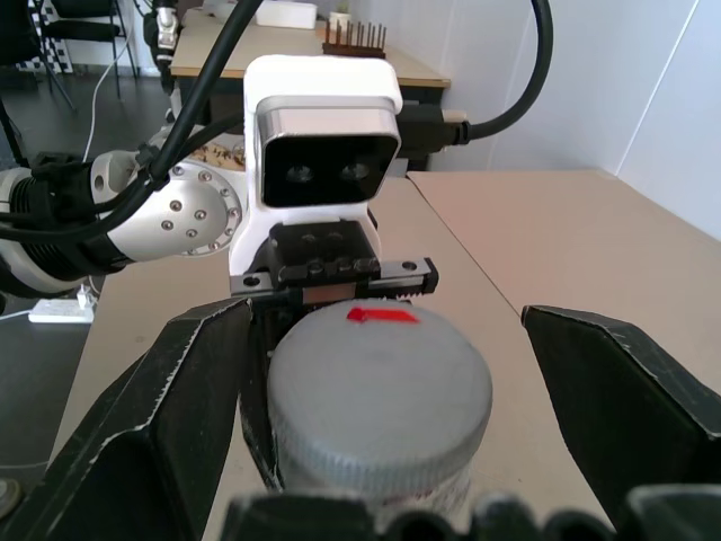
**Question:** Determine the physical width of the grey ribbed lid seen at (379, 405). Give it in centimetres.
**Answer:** Best guess: 4.4 cm.

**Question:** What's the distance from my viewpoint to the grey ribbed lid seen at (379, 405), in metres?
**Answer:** The camera is 0.084 m from the grey ribbed lid seen at (379, 405).

